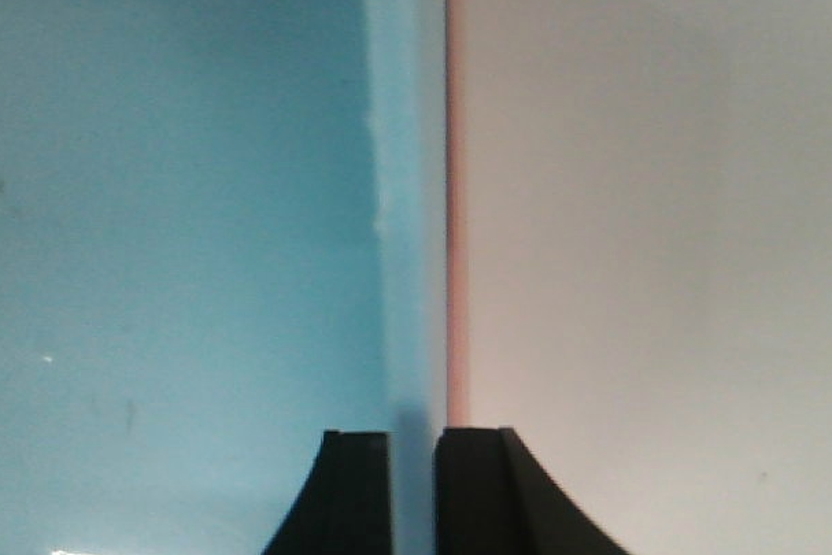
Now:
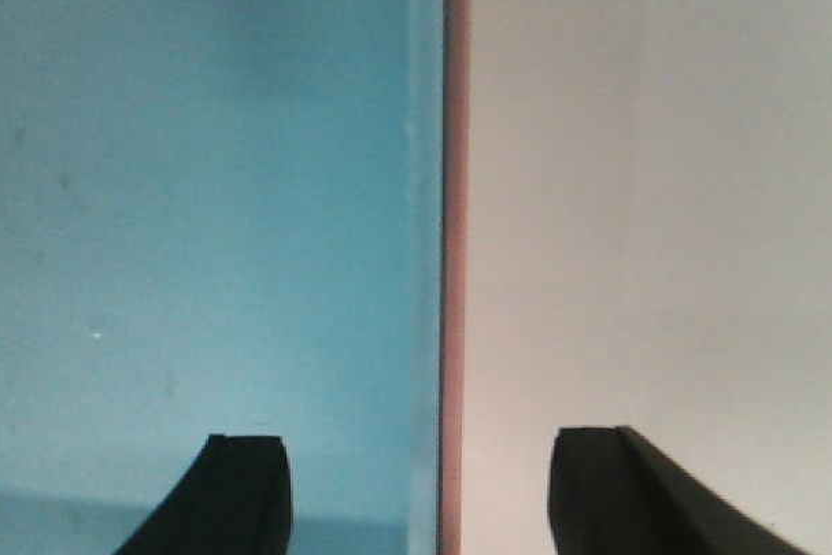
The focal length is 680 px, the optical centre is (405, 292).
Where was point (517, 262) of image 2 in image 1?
[523, 242]
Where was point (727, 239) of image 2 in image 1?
[704, 213]
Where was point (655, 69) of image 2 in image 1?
[634, 70]
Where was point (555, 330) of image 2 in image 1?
[559, 301]
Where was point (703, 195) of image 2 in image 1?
[682, 176]
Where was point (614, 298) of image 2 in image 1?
[610, 269]
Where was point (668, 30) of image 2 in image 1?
[642, 37]
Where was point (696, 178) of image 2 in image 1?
[675, 162]
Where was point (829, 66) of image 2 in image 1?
[783, 60]
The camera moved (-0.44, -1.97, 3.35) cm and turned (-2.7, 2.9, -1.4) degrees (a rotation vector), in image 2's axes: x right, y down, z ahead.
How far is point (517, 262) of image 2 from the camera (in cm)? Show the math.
Match in image 1: (523, 242)
Lens distortion: small
Corrected for the turn = (523, 242) rotated by (2.7, -2.9, 1.4) degrees = (490, 213)
Disparity in y = 213 − 262 = -49 px
Pixels from centre = 213 − 292 = -79 px
Depth = (focal length × move down − pixels from centre × move ahead) / disparity = (680 × (-1.97) − (-79) × 3.35) / (-49) = (-1339.6 − (-264.65)) / (-49) = -1074.95 / (-49) = 21.9 cm
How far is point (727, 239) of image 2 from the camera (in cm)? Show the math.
Match in image 1: (704, 213)
Lens distortion: small
Corrected for the turn = (704, 213) rotated by (2.7, -2.9, 1.4) degrees = (668, 189)
Disparity in x = 668 − 727 = -59 px
Pixels from centre = 668 − 405 = 263 px
Depth = (focal length × move right − pixels from centre × move ahead) / disparity = (680 × (-0.44) − 263 × 3.35) / (-59) = (-299.2 − 881.05) / (-59) = -1180.25 / (-59) = 20.0 cm
